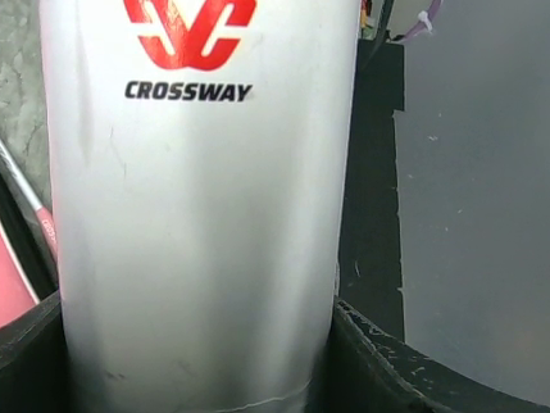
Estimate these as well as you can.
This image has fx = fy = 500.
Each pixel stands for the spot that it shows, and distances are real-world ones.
The spot at <231, 141> and the spot at <255, 321> sit about 33 millimeters from each other.
The spot at <14, 272> and the spot at <448, 114> differ in depth, and the closer of them is the spot at <14, 272>.
From the lens, the spot at <231, 141> is about 82 millimeters away.
